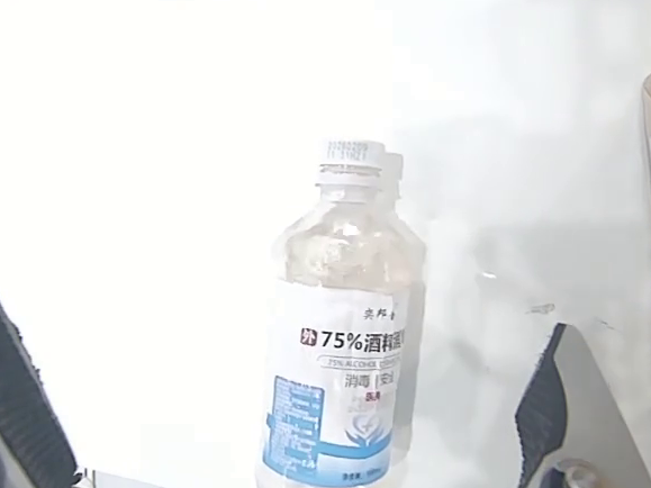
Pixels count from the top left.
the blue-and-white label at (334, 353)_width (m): 0.055
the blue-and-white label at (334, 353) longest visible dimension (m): 0.088
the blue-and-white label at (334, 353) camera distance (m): 0.231
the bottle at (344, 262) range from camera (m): 0.231
